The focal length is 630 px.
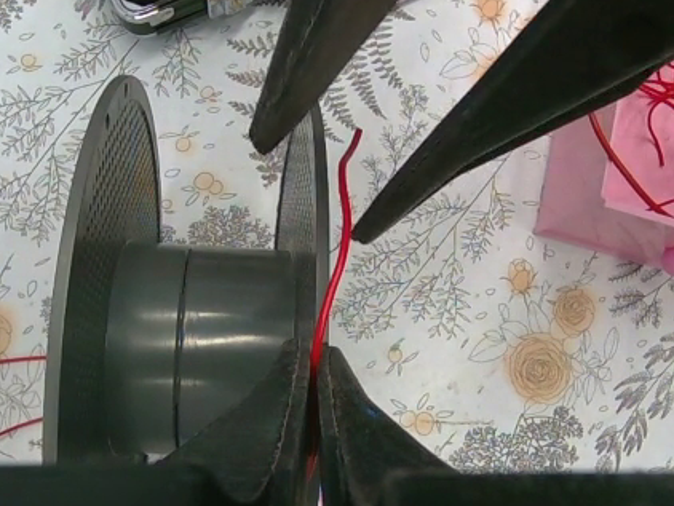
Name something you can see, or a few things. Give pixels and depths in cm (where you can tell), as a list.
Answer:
- thin red cable (345, 233)
- spool (181, 356): 18.7 cm

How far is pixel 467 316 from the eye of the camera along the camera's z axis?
14.46 inches

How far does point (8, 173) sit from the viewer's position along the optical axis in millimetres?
336

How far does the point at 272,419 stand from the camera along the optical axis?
0.310 ft

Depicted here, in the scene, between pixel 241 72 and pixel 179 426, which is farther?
pixel 241 72

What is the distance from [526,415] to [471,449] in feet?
0.126

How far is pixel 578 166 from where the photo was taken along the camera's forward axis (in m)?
0.347

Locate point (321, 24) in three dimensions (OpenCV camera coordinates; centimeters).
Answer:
(-0.3, -4.6, 12.9)

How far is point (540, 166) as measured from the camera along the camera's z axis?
0.391 metres

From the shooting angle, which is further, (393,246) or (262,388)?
(393,246)

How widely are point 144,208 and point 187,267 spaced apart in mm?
35

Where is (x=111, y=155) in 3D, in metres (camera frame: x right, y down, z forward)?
(-0.063, -0.027, 0.175)

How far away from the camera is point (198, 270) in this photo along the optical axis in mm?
200

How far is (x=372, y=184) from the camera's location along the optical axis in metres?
0.370

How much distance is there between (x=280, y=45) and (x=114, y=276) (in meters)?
0.093

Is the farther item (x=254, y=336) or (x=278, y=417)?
(x=254, y=336)

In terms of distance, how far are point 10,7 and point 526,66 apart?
0.340m

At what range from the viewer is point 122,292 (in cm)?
18.8
